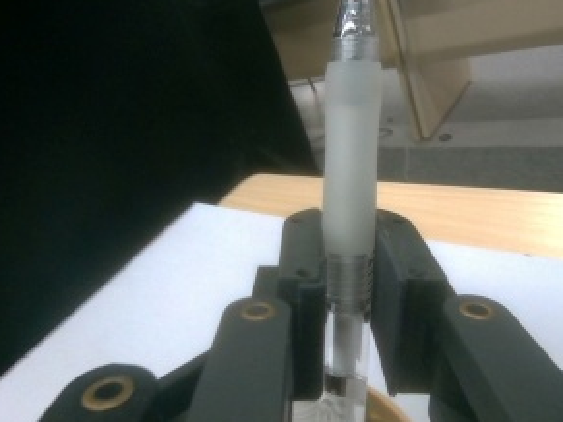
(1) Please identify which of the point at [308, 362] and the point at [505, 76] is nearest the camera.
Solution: point at [308, 362]
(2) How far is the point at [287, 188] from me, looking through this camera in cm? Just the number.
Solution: 53.2
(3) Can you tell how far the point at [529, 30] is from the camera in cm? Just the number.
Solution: 131.7
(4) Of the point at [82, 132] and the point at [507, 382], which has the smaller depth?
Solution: point at [507, 382]
